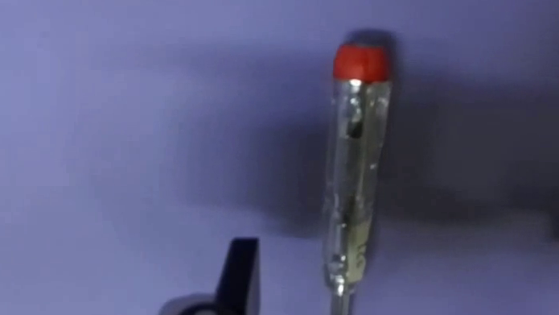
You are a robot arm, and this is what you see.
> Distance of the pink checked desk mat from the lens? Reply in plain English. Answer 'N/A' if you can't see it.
N/A
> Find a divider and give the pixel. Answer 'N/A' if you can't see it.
N/A
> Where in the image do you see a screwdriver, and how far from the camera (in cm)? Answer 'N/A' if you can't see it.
<359, 167>, 16.7 cm
